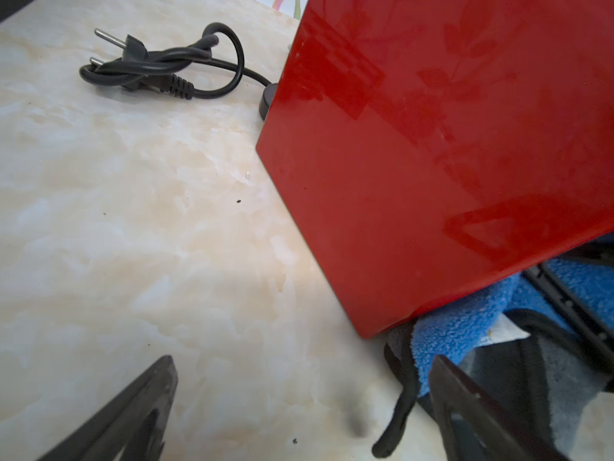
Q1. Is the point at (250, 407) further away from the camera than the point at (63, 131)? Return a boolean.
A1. False

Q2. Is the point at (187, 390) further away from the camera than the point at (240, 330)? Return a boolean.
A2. False

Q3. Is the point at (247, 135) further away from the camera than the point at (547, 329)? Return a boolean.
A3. True

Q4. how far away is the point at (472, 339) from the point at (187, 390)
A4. Around 14 centimeters

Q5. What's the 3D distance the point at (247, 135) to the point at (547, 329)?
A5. Around 24 centimeters

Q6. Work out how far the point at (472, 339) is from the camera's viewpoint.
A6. Around 12 centimeters

